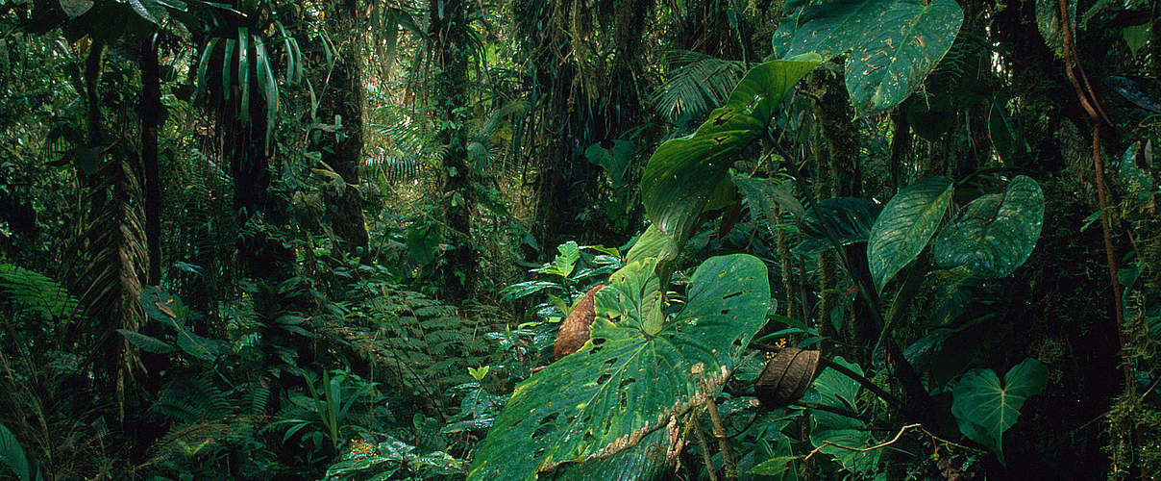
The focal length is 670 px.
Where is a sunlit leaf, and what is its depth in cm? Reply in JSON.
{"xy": [907, 227], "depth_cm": 156.6}
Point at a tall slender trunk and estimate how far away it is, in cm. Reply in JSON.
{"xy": [150, 157], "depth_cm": 349.8}
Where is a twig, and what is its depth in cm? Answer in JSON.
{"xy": [865, 448], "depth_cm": 161.4}
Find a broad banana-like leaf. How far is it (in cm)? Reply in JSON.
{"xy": [713, 146], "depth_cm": 161.8}
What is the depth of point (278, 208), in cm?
422.5
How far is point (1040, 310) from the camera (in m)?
1.739
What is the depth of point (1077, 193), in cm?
172.6
